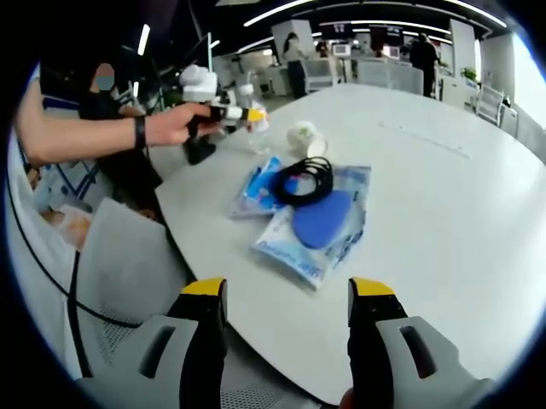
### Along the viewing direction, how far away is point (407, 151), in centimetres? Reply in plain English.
The range from the camera to point (407, 151) is 33.4 centimetres.

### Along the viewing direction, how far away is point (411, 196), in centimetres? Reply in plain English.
The range from the camera to point (411, 196) is 24.9 centimetres.

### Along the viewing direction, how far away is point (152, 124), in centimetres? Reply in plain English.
The range from the camera to point (152, 124) is 23.4 centimetres.

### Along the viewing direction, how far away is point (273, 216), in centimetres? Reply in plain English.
The range from the camera to point (273, 216) is 29.1 centimetres.

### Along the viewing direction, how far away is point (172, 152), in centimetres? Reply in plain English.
The range from the camera to point (172, 152) is 146.6 centimetres.

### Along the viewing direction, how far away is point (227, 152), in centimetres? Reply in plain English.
The range from the camera to point (227, 152) is 51.0 centimetres.

